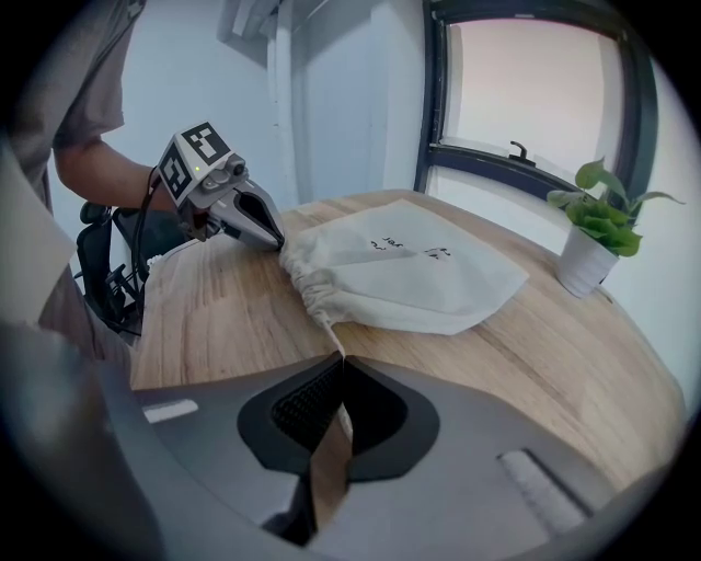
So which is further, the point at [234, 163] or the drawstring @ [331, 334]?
The point at [234, 163].
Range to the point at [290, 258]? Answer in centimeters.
18.1 centimeters.
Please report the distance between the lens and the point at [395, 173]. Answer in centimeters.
66.0 centimeters.
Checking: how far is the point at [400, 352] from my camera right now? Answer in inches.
4.5 inches.
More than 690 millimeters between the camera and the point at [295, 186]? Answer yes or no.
Yes.
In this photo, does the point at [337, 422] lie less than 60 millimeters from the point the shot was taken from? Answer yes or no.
No.
